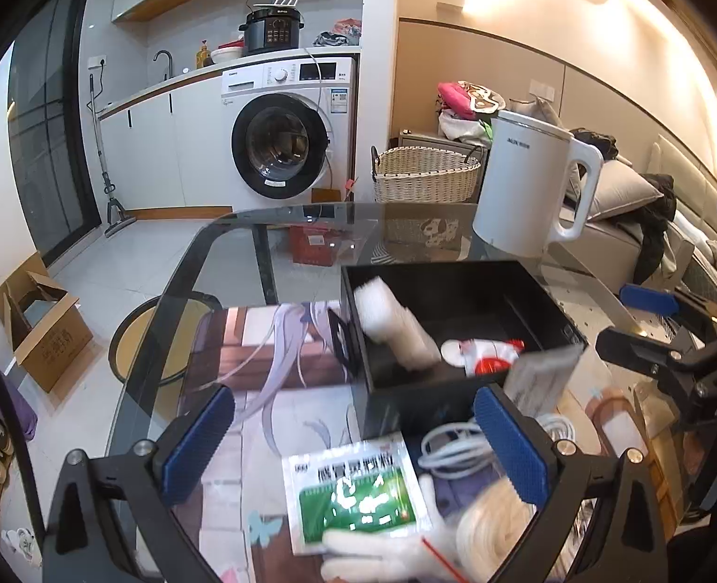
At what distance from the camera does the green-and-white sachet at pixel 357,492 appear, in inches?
5.7 in
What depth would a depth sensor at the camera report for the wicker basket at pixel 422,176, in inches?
35.1 in
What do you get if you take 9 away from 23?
Fourteen
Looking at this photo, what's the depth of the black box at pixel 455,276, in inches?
9.9 in
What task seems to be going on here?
The robot seems to be putting small items from the table into an open box, or taking them out.
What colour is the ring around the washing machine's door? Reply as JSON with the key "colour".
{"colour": "black"}
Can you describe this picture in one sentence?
A robot's gripper with blue pads reaches over a cluttered glass table holding a black box, a white kettle, a sachet and a cable, with a washing machine and kitchen counter behind.
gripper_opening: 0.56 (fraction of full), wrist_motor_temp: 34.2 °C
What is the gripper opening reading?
The gripper opening reads 0.56 of full.
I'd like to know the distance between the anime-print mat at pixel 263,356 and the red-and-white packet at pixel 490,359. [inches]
7.8 in
